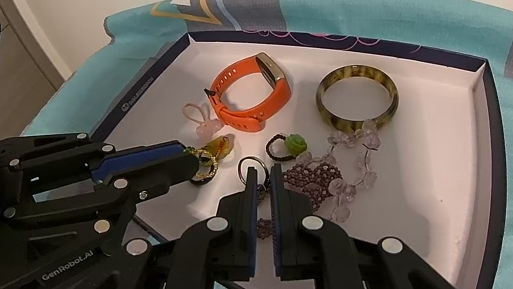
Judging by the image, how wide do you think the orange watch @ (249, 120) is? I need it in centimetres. 6.0
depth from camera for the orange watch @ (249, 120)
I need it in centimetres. 17.7
